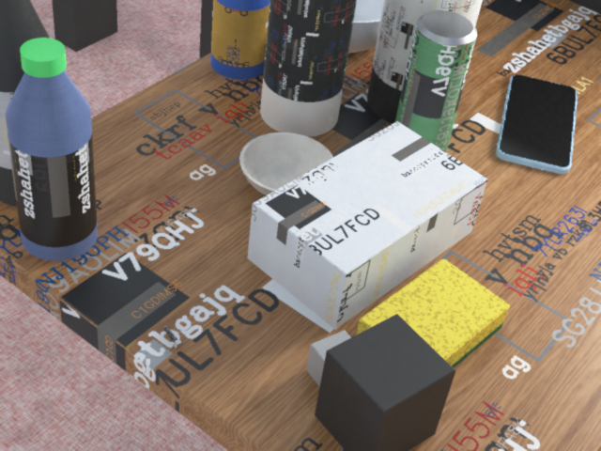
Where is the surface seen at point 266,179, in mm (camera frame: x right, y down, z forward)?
(-30, -40, 852)

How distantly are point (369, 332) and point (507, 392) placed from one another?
0.136 metres

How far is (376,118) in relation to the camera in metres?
0.944

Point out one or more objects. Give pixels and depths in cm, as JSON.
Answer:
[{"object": "box", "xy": [363, 222], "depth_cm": 73.8}, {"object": "bottle", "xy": [52, 156], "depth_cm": 68.9}]

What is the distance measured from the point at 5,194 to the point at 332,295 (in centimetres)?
28.9

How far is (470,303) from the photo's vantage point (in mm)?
735

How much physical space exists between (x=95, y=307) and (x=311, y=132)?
0.287 m

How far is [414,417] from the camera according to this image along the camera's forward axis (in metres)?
0.631

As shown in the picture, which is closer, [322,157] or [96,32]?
[322,157]

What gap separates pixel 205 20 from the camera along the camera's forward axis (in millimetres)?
2338

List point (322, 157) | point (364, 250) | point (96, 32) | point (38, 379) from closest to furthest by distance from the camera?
point (364, 250) → point (322, 157) → point (38, 379) → point (96, 32)

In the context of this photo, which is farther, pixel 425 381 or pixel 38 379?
pixel 38 379

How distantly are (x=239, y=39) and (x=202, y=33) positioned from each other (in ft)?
4.825

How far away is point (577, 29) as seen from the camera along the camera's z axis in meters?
1.113

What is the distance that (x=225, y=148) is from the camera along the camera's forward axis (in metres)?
0.885

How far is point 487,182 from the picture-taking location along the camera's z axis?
888mm

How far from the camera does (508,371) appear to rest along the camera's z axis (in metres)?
0.724

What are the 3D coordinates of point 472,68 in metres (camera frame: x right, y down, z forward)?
(0.184, -0.168, 1.030)
